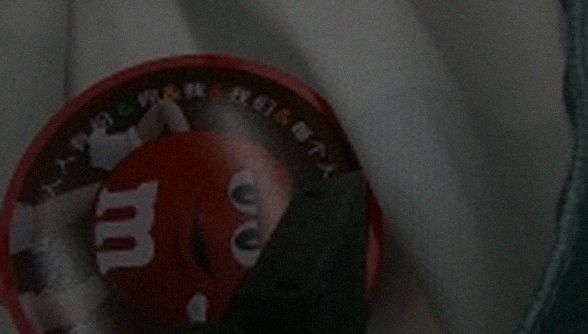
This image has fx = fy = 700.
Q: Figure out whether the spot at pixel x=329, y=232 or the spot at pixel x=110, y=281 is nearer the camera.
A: Of the spot at pixel x=110, y=281 and the spot at pixel x=329, y=232, the camera is closer to the spot at pixel x=329, y=232.
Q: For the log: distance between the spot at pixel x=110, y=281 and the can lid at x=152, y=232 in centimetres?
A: The direct distance between the spot at pixel x=110, y=281 and the can lid at x=152, y=232 works out to 1.0 centimetres.
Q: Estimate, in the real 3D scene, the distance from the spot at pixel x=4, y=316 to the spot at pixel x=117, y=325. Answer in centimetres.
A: Measured point to point, the spot at pixel x=4, y=316 and the spot at pixel x=117, y=325 are 6.3 centimetres apart.
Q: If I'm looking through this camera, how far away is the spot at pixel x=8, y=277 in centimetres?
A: The spot at pixel x=8, y=277 sits 12.5 centimetres from the camera.
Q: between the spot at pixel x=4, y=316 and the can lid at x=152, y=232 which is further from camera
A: Of the spot at pixel x=4, y=316 and the can lid at x=152, y=232, the more remote from the camera is the spot at pixel x=4, y=316.
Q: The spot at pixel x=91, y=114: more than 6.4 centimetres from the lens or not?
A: yes
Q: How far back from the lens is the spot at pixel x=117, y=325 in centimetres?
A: The spot at pixel x=117, y=325 lies at roughly 11.9 centimetres from the camera.
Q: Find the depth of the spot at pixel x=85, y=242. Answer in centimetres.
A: The spot at pixel x=85, y=242 is at a depth of 12.3 centimetres.
